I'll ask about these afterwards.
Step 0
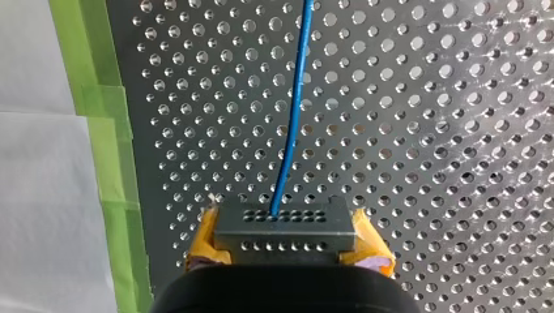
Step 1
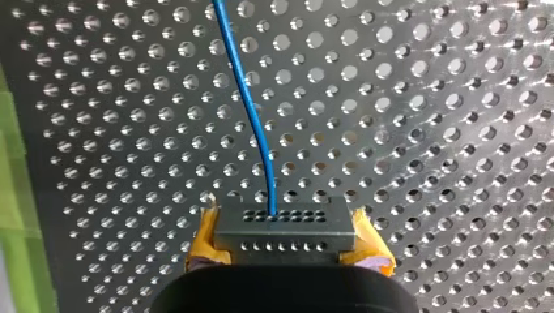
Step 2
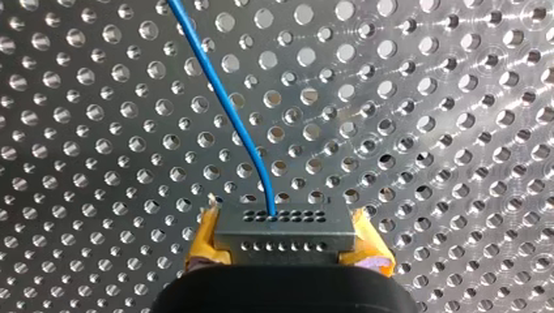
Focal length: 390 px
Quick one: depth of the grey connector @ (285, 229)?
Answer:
About 114 mm
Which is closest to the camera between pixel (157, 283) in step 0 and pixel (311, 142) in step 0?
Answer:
Pixel (311, 142) in step 0
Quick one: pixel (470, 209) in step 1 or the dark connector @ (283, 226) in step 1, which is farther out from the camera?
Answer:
Pixel (470, 209) in step 1
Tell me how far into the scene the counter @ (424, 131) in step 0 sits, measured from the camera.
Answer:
About 295 mm
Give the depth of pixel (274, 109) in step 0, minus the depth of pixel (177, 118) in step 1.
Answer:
49 mm
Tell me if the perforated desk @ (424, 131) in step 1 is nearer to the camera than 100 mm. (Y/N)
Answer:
N
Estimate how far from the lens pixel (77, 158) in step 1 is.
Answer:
About 284 mm
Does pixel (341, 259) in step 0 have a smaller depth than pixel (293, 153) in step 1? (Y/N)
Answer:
Y
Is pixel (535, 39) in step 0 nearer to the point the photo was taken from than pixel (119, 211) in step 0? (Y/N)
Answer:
Y
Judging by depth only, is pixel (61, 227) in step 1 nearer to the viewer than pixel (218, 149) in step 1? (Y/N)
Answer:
N
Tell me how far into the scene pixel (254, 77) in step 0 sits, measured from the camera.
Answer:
About 308 mm
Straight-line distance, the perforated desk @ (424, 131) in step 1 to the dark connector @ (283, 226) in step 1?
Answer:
About 158 mm
